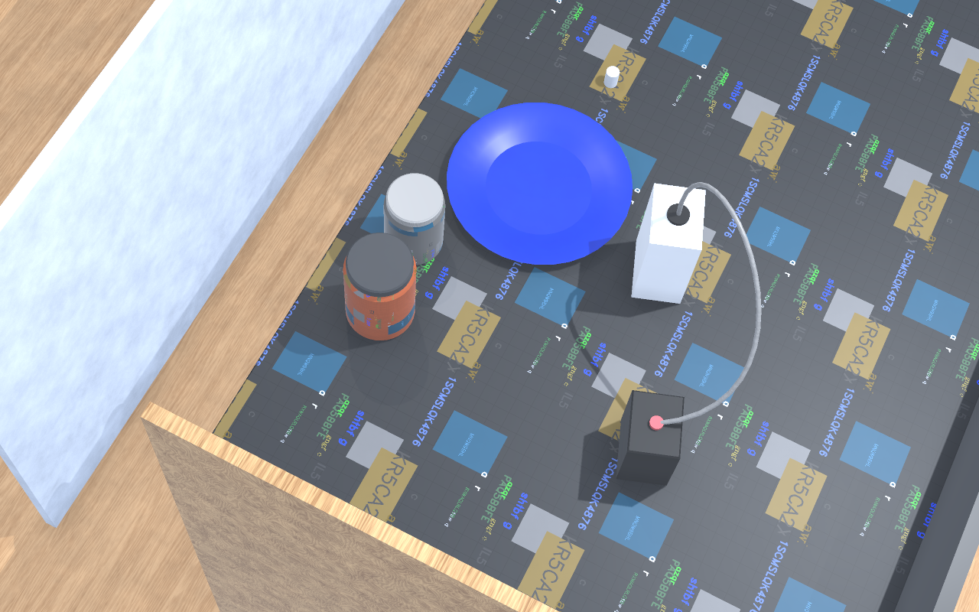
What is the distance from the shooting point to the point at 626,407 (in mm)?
1895

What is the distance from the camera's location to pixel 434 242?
1985 millimetres

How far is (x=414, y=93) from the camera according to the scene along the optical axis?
114.82 inches

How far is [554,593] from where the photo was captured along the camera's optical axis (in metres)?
1.849

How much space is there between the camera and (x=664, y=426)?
1838 millimetres

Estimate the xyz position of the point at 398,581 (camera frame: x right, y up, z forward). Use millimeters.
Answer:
(-102, -311, 1732)

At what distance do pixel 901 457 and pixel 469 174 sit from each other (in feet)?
2.212

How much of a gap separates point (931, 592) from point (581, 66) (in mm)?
883

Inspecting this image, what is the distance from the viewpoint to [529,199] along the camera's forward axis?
6.800 feet

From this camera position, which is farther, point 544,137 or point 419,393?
point 544,137

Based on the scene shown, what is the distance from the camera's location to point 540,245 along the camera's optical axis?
6.683ft

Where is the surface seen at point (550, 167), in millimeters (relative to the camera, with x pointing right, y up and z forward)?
(83, 190, 2096)

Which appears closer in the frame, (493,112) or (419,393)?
(419,393)

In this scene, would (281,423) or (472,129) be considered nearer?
(281,423)

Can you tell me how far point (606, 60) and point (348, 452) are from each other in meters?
0.687

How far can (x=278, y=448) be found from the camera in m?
1.906

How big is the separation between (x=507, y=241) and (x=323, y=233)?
81.3cm

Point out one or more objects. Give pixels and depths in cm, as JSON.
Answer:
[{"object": "jar", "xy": [416, 214], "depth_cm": 192.2}]
